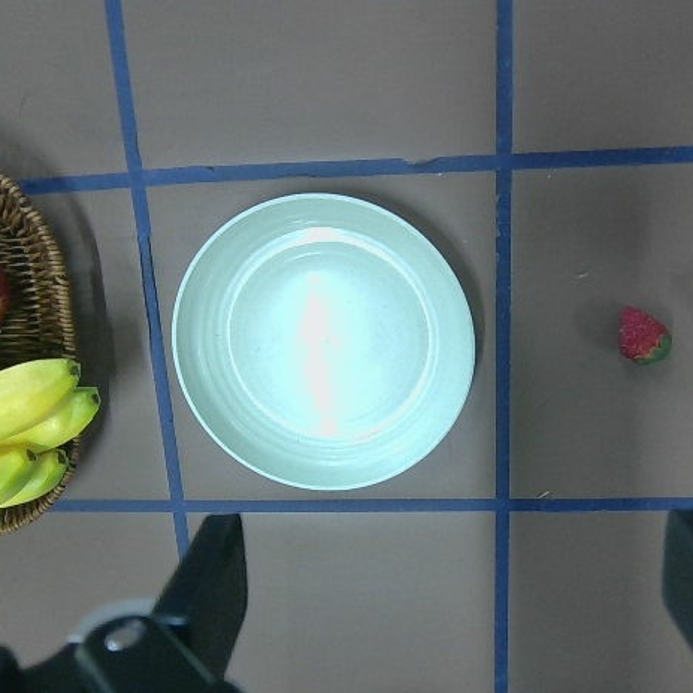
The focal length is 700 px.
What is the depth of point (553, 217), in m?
0.44
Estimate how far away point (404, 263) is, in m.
0.45
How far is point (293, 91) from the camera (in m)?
0.43
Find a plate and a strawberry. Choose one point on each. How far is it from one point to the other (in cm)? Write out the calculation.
Plate: at (323, 327), depth ~ 46.6 cm
Strawberry: at (645, 336), depth ~ 43.3 cm
Difference across the image ~ 20.4 cm
Depth difference = 46.6 - 43.3 = 3.3 cm
Total distance = sqrt(difference across the image**2 + depth difference**2) = sqrt(20.4**2 + 3.3**2) = 20.7 cm
